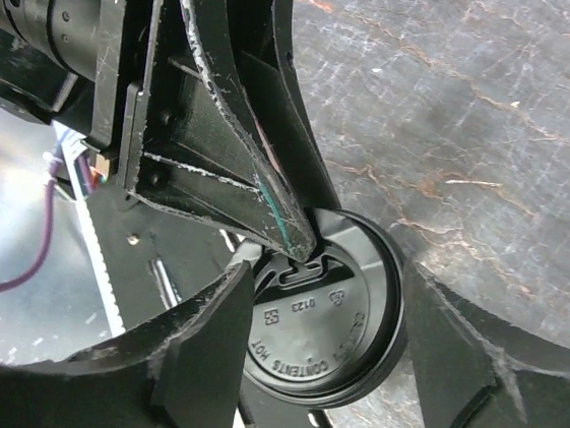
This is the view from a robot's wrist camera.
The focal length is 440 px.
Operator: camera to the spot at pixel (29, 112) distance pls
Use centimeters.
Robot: 35.2 centimeters.
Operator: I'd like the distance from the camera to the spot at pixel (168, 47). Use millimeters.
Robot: 160 millimeters.
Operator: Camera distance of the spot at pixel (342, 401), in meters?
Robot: 0.172 meters.
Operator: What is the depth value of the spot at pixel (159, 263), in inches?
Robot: 14.6 inches.
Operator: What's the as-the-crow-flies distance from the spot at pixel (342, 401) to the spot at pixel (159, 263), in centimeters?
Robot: 23.7 centimeters.
